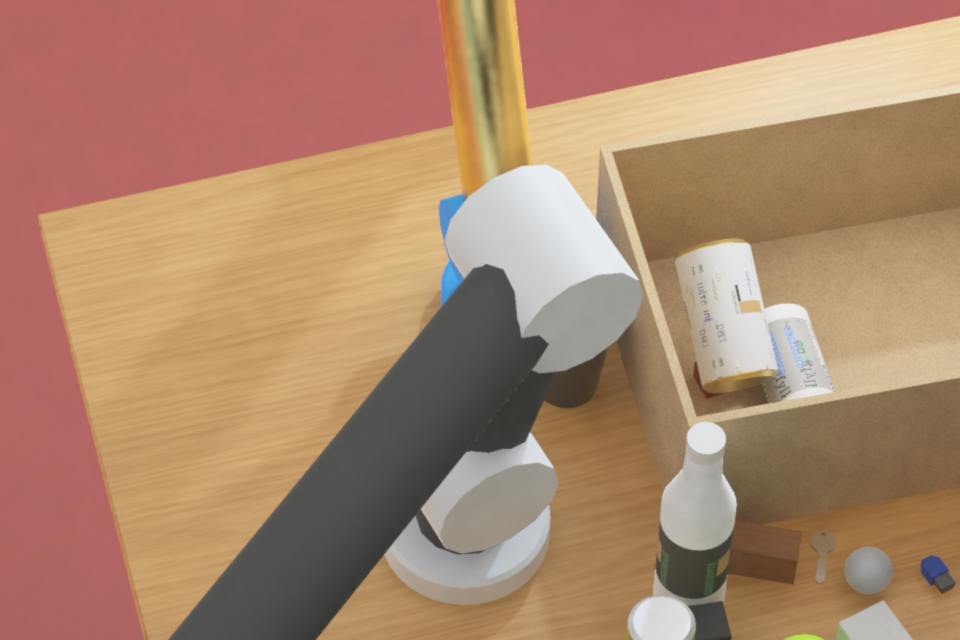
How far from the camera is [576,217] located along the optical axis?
7.669ft

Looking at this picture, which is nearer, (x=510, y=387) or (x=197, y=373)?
(x=510, y=387)

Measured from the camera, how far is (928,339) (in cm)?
273.2

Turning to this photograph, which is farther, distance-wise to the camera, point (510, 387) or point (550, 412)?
point (550, 412)

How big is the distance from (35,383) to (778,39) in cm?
104.7

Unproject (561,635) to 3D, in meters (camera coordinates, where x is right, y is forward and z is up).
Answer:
(0.068, 2.554, -0.262)

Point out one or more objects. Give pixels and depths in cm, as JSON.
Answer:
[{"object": "key", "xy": [822, 551], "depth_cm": 260.0}, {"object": "can", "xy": [726, 315], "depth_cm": 261.3}]

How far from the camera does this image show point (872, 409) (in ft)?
8.243

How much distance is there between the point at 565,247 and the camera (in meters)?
2.310

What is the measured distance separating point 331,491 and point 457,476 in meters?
0.222

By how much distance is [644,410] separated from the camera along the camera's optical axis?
2656mm

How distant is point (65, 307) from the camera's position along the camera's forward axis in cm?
275.3

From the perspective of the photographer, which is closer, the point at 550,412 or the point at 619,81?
the point at 550,412

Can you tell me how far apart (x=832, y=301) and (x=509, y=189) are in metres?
0.514

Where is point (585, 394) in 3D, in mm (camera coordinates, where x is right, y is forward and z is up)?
(92, 2677, -65)

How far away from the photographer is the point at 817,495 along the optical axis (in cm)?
260.2

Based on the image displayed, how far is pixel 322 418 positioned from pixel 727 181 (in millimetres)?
413

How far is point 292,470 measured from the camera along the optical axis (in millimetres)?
2650
